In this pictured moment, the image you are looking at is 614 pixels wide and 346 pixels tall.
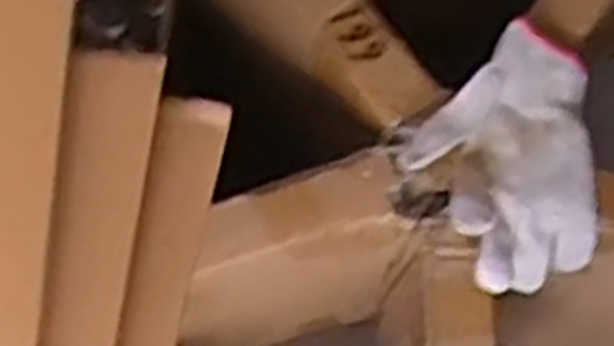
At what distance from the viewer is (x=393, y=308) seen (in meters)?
1.01

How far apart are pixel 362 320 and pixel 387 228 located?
321 mm

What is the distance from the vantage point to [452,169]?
37.32 inches

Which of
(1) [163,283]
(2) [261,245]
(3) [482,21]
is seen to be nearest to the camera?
(1) [163,283]

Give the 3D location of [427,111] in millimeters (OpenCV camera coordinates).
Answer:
(94, -48, 962)

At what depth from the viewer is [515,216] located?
91.7 cm

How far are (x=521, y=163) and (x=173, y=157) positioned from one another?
1.130ft

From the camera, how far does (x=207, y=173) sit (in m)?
0.70

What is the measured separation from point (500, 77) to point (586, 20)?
21.5 centimetres

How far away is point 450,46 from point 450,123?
467 mm

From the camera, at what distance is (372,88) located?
3.190ft

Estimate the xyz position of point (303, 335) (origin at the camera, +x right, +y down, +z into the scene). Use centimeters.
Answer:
(-0.4, 16.9, 126.5)

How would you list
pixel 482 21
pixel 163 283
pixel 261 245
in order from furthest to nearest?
pixel 482 21
pixel 261 245
pixel 163 283

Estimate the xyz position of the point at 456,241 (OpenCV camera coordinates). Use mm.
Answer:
(111, 51, 914)

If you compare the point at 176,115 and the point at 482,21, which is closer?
the point at 176,115

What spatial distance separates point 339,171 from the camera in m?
0.92

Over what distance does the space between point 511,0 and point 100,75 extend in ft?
2.32

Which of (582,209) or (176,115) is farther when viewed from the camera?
(582,209)

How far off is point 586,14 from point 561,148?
0.728 ft

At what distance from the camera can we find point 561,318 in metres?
1.07

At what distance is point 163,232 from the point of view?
0.69m

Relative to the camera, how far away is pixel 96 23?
4.387 feet

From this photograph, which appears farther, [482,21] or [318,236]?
[482,21]
